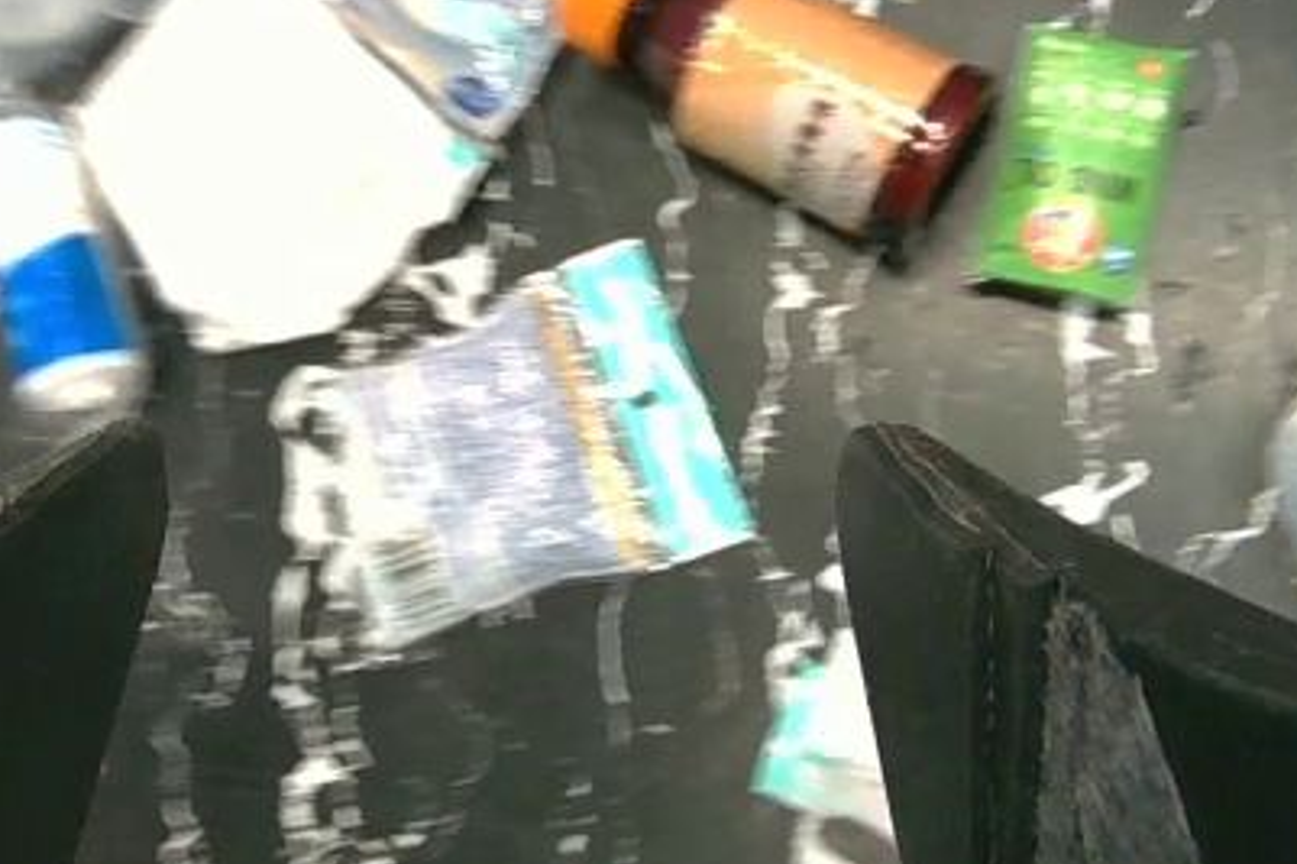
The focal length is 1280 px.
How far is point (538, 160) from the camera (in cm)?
33.5
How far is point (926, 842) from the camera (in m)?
0.12
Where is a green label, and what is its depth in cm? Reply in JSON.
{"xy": [1094, 105], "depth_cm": 27.2}
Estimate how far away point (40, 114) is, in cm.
36.6
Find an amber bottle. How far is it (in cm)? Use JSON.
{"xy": [813, 98], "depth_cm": 26.8}
